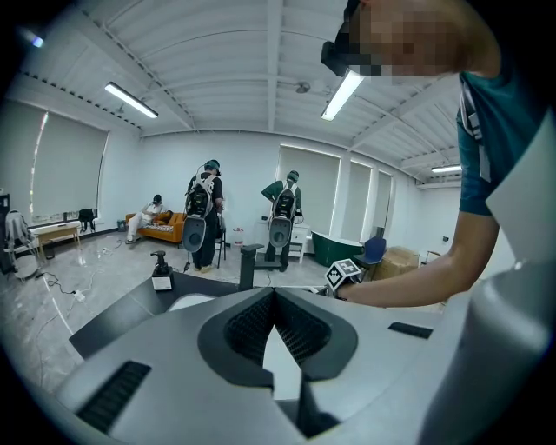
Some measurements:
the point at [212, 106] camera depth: 80.3 inches.
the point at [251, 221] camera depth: 123.6 inches.
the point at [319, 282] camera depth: 83.6 inches.
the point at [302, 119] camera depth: 94.1 inches.
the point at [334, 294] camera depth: 14.2 inches.
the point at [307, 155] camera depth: 123.8 inches.
